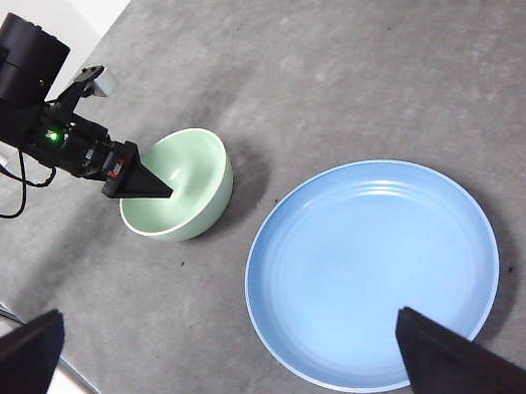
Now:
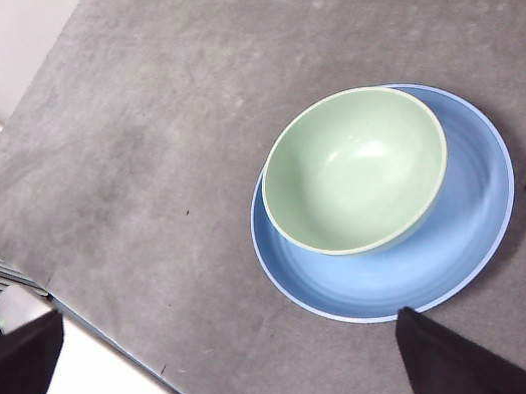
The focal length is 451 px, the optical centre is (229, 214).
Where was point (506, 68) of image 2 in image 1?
[494, 154]
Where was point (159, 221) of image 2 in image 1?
[153, 269]
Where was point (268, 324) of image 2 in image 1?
[255, 385]
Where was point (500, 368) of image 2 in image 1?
on the gripper
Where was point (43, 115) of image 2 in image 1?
hidden
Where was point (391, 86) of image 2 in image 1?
[388, 162]
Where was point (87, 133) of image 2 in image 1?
hidden
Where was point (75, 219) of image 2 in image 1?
[70, 260]
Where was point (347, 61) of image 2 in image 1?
[346, 133]
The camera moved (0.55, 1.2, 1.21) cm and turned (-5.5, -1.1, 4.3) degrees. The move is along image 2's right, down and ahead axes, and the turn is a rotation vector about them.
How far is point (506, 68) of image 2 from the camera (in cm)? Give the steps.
Match in image 1: (494, 154)
Lens distortion: small
With the camera's turn undone = (494, 154) rotated by (5.5, 1.1, -4.3) degrees = (504, 87)
Shift in y = 87 − 68 = 19 px
Pixels from centre = 87 − 214 = -127 px
Depth = (focal length × move down − pixels from centre × move ahead) / shift = (451 × 1.2 − (-127) × 1.21) / 19 = (541.2 − (-153.67)) / 19 = 694.87 / 19 = 36.6 cm
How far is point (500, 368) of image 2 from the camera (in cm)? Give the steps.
Match in image 1: it moves with the camera, so can't triangulate
Estimated depth ≈ 8.8 cm
